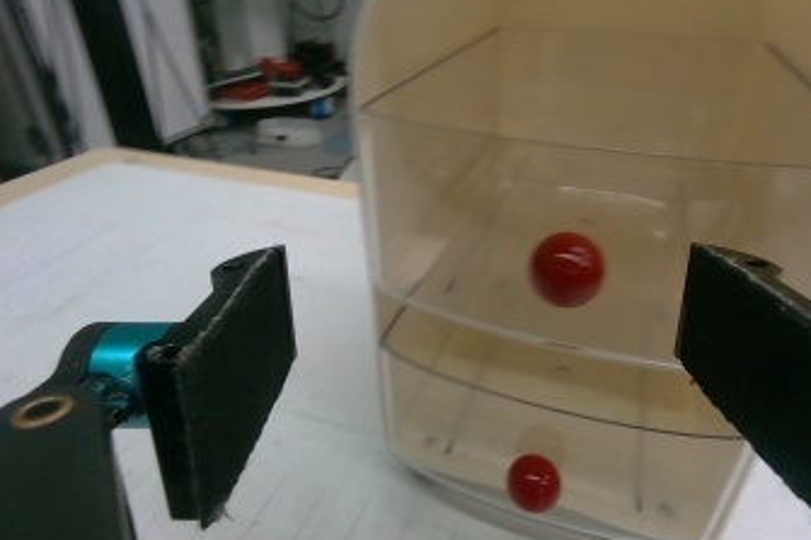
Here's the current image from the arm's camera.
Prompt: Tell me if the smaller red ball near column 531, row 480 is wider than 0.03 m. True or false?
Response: False.

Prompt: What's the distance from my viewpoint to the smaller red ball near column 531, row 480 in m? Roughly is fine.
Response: 0.16 m.

